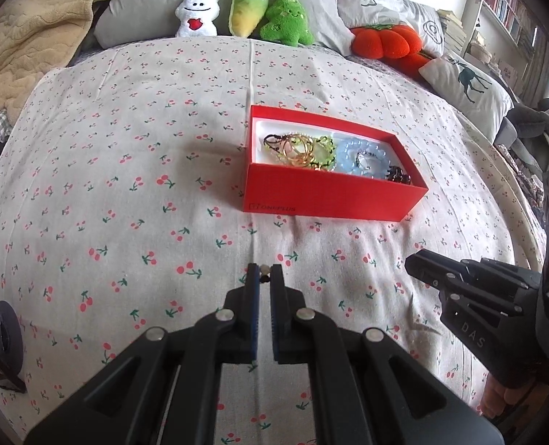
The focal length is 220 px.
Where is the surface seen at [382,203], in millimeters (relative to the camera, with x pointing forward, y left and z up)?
(197, -103, 17)

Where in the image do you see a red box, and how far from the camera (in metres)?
(331,199), 0.188 metres

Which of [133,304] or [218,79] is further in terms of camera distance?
[218,79]

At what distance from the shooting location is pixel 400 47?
529mm

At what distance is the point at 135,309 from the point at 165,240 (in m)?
0.059

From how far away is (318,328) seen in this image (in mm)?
67

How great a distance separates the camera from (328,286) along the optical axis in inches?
6.76

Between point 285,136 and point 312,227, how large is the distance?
0.089 m

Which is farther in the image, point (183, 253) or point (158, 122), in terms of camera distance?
point (158, 122)

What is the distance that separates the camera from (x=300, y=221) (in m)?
0.202

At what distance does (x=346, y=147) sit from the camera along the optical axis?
0.214 metres

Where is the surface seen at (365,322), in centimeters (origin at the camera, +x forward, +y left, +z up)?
(15.6, -7.3, -8.1)

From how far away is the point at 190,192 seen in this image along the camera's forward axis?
18.5 centimetres

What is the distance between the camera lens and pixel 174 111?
0.248m

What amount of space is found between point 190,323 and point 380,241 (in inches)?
7.29

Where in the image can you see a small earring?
[264,269]

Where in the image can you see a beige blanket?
(25, 40)

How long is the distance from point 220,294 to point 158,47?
0.469 metres

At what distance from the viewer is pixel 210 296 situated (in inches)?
5.82

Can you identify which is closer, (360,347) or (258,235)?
(360,347)
